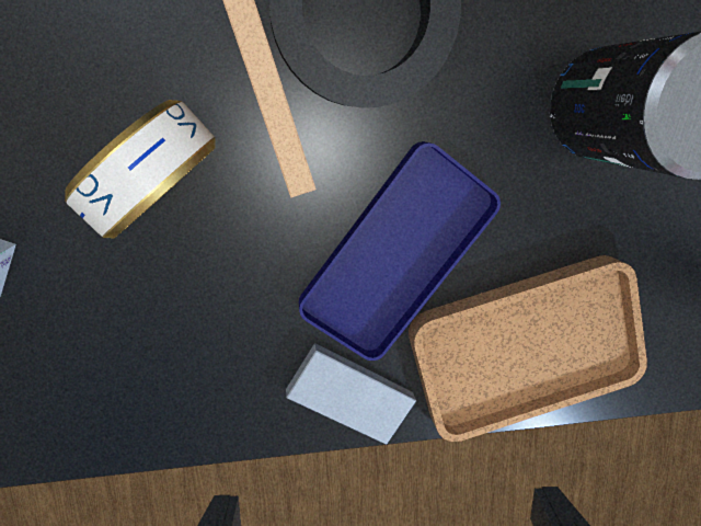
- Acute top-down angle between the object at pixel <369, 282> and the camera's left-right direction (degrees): 53
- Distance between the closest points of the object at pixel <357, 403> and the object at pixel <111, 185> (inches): 5.8
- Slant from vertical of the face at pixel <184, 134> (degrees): 34
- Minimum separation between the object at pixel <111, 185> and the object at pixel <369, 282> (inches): 4.1
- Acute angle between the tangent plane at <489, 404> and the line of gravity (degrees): 90
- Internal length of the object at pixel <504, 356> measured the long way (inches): 6.2
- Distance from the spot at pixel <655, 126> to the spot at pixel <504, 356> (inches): 8.1
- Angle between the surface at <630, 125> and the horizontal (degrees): 90
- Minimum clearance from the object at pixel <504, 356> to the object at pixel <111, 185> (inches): 7.3
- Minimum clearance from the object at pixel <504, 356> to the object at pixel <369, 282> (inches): 0.3
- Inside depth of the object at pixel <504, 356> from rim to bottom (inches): 0.5
